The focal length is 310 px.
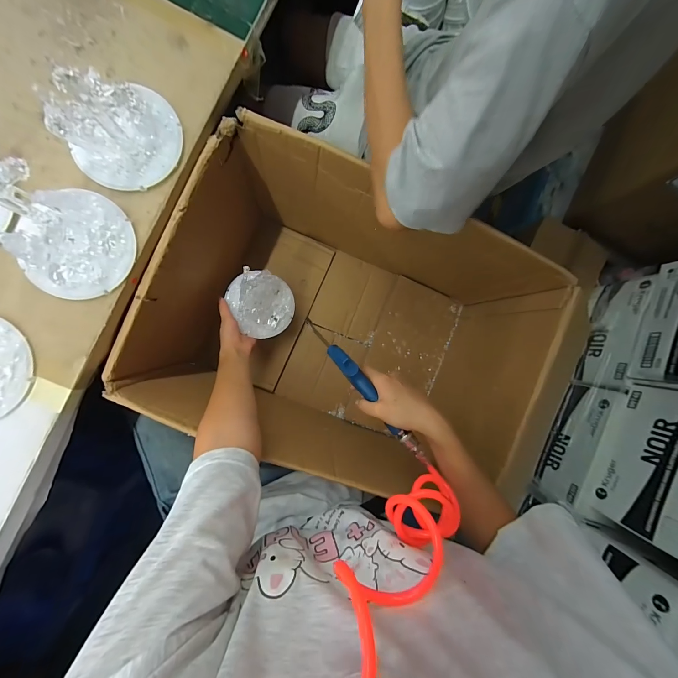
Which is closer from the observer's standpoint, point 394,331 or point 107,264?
point 107,264

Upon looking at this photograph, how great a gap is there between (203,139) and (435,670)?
56.4 centimetres

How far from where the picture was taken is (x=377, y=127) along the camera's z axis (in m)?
0.35

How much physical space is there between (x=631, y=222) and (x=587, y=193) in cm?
28.1

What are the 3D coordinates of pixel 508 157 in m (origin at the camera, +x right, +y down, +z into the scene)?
(0.169, -0.181, 0.304)

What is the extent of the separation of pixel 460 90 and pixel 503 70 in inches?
1.49

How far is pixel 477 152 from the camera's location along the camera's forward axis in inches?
11.26

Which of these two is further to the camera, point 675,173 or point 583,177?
point 583,177

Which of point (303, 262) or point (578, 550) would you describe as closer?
point (578, 550)

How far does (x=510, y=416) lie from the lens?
0.47 meters

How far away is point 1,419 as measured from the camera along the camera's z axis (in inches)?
14.50

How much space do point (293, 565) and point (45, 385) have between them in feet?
1.20

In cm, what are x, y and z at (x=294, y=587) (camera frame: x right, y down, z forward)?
(-3.5, 20.0, 24.6)

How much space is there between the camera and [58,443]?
393mm

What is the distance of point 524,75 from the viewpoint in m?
0.24

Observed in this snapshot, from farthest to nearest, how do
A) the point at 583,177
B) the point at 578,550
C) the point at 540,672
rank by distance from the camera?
1. the point at 583,177
2. the point at 578,550
3. the point at 540,672

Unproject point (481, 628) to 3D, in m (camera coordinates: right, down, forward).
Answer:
(0.102, 0.207, 0.219)

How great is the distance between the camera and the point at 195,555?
0.766 ft

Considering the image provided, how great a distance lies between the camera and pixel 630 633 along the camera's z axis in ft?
0.76

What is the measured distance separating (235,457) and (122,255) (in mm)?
283

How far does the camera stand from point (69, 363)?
1.238ft

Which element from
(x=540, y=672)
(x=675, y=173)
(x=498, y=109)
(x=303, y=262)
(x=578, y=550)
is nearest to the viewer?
(x=540, y=672)

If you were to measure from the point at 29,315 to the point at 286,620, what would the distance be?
1.450 feet
